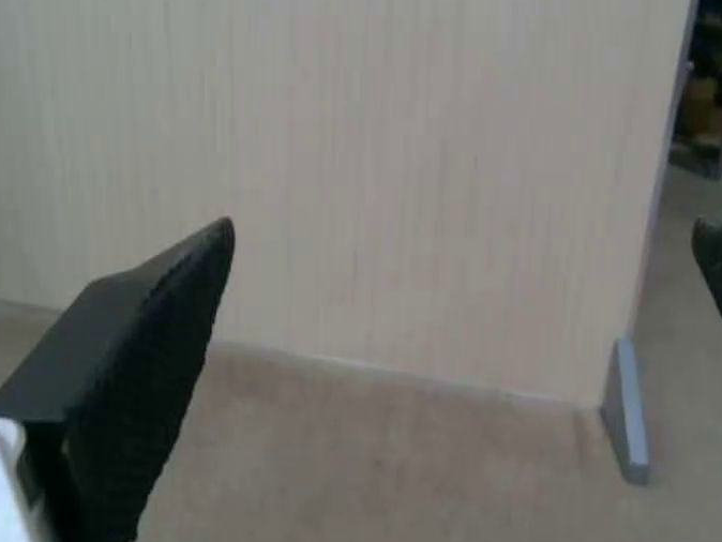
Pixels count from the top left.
Which is closer to where the photo was taken from, the spot at pixel 171,70 or the spot at pixel 89,262? Answer: the spot at pixel 171,70
I need the actual distance from the spot at pixel 171,70 to the spot at pixel 89,262, not the on-screen one. Answer in centimetres. Answer: 32.1 cm
The spot at pixel 137,87 — depth in centimetres? Answer: 80.8 cm
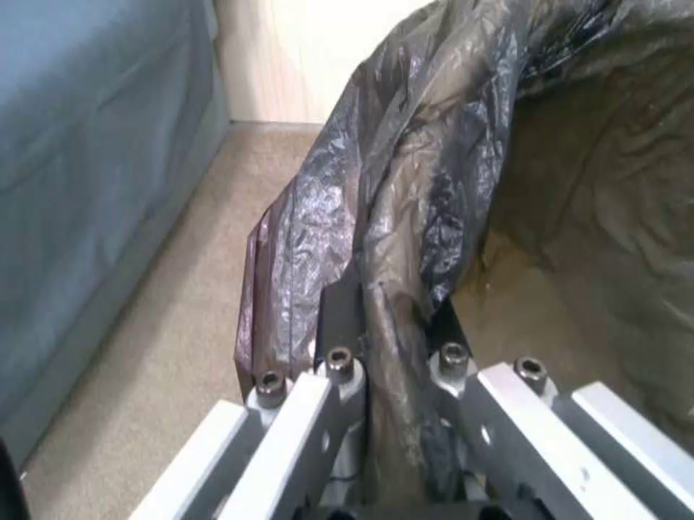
Which is closer to where the photo was taken from, the spot at pixel 239,187 or the spot at pixel 45,128? Answer: the spot at pixel 45,128
I need the actual distance from the spot at pixel 58,456 to the spot at pixel 239,187, not the on-screen one. Answer in centimetres. Answer: 42.3 cm
The spot at pixel 64,348 — depth in centimetres? Answer: 43.5 cm
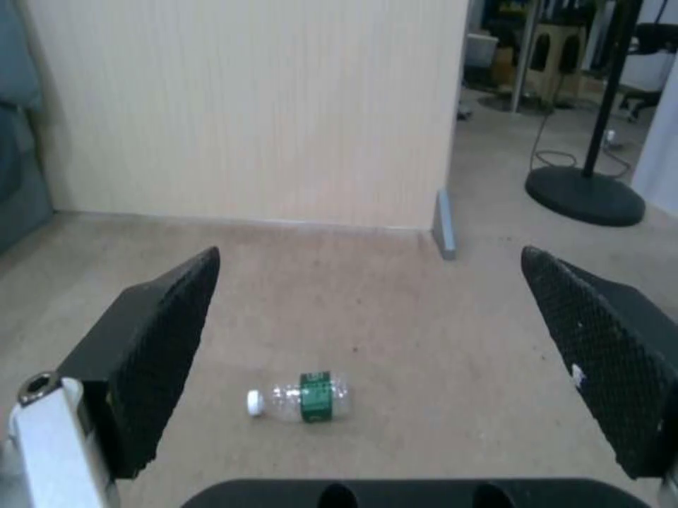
Which is closer to where the photo was taken from, the spot at pixel 188,444 or the spot at pixel 75,279? Answer: the spot at pixel 188,444
I need the actual distance from the spot at pixel 75,279 to the spot at pixel 126,186, not the on-screen one. Answer in centimetres. Answer: 31.5 cm
The spot at pixel 333,90 — depth in centimetres? Answer: 93.2 cm
